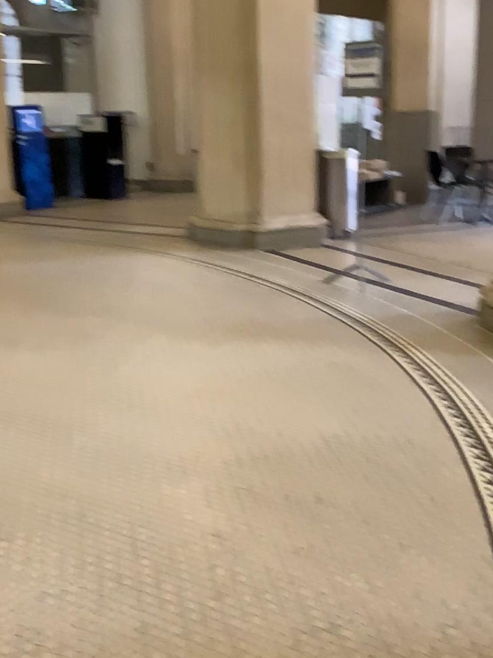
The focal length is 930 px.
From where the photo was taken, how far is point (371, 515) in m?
3.18

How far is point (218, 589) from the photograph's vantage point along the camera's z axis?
2.74 m

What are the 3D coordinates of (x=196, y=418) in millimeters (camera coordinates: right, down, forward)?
(-220, 398, 4139)

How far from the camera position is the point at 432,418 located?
13.4 feet

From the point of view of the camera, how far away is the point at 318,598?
2.67 metres

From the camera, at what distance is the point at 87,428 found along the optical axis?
4.05 metres

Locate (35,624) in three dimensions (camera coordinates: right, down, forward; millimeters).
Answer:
(-576, 804, 2573)

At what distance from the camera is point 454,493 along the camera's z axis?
3.33 m

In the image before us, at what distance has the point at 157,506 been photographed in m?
3.29

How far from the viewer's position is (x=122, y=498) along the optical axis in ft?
11.0

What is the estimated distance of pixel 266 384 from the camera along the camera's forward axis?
4589mm
